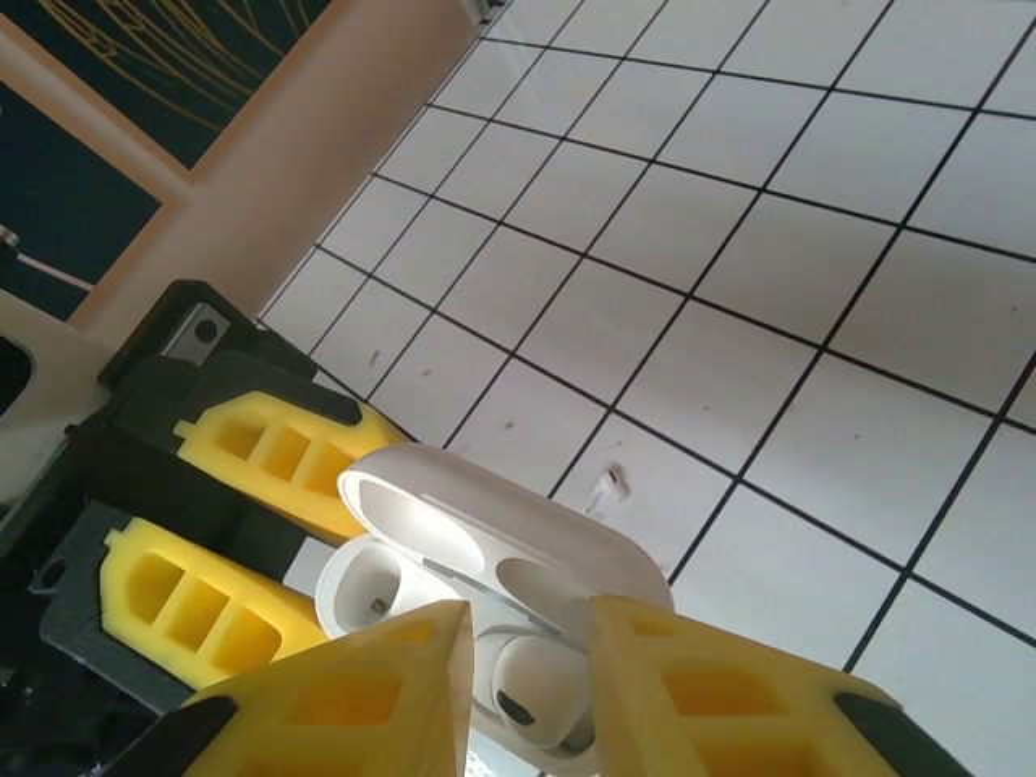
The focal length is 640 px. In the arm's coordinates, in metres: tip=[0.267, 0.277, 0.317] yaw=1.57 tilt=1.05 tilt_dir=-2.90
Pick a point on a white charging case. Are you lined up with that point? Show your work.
White charging case: pixel (458, 533)
Spot straight below the gripper: (547, 637)
Error right in the image ≈ -0.010 m
Error up in the image ≈ 0.015 m
Image right, in the arm's axes = (cos(yaw), sin(yaw)) = (cos(1.57), sin(1.57)) = (0.001, 1.000)
Image up, in the arm's axes = (-sin(yaw), cos(yaw)) = (-1.000, 0.001)
Move = error right × image right + error up × image up = -0.010 × (0.001, 1.000) + 0.015 × (-1.000, 0.001) = (-0.015, -0.010) m
Target = tip + move = (0.267, 0.277) + (-0.015, -0.010) = (0.252, 0.267) m
Distance to move = √((-0.015)² + (-0.010)²) = 0.018 m
Lined up (within 0.02 m)? 0.018 < 0.02, so yes
